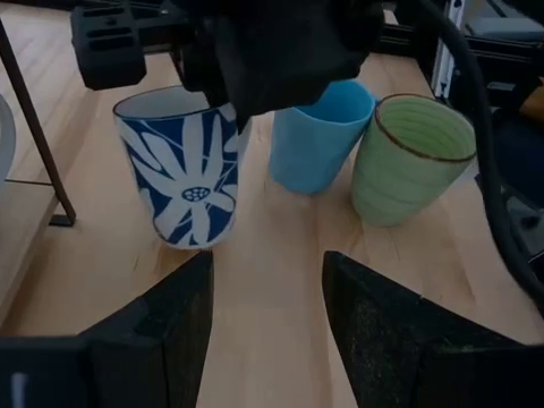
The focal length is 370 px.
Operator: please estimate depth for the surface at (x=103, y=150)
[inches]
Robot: ~14.8 inches.
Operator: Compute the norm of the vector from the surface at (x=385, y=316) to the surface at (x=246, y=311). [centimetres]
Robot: ~23.2 centimetres.
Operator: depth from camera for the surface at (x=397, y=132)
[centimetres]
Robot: ~35.3 centimetres.
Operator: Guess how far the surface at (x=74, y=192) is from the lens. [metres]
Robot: ~0.334 metres.
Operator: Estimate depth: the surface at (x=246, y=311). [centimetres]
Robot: ~29.1 centimetres.
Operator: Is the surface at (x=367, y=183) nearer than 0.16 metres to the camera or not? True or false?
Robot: False.
